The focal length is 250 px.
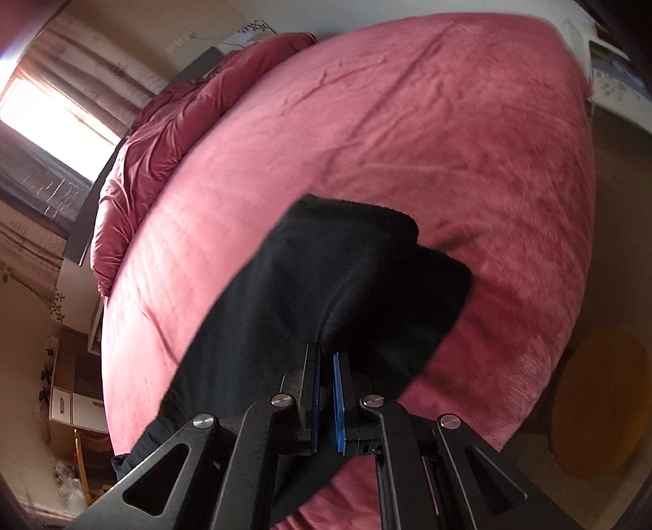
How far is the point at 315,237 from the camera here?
0.152 m

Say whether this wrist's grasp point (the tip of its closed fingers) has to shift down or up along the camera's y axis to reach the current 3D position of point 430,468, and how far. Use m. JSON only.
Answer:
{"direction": "down", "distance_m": 0.019}

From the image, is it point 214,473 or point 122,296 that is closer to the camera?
point 214,473

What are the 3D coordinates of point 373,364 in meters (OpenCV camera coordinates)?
(0.029, 0.044, 0.134)

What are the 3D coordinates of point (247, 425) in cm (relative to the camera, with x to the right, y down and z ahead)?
(-2.3, 4.3, 6.6)

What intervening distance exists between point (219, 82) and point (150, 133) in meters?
0.411

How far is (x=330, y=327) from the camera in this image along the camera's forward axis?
0.128m

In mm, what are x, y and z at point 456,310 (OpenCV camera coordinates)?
(76, 14, 127)

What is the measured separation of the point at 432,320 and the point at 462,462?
9.0 centimetres

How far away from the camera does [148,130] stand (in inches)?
34.09

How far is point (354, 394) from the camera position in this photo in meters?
0.081

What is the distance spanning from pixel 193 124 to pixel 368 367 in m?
1.135

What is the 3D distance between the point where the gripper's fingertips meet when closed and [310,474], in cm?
8.8

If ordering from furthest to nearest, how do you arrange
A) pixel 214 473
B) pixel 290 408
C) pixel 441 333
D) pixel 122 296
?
pixel 122 296 → pixel 441 333 → pixel 290 408 → pixel 214 473

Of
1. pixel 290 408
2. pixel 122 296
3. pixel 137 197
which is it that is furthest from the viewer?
pixel 137 197

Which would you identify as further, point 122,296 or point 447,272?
point 122,296

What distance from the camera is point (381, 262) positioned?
122 millimetres

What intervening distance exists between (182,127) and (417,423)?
46.51 inches

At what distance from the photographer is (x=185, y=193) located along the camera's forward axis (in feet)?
1.569

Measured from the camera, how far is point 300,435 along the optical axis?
0.068 meters

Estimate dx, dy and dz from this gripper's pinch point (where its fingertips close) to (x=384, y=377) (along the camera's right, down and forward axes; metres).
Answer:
(0.033, 0.014, 0.001)

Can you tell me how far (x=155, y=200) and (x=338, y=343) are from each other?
1029mm

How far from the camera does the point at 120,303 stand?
552 millimetres

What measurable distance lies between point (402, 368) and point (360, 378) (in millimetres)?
47

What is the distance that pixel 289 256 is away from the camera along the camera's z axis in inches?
6.20

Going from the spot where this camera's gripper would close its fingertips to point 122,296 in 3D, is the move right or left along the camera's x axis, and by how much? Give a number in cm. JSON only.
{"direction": "left", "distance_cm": 58.1}

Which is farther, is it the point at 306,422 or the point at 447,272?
the point at 447,272
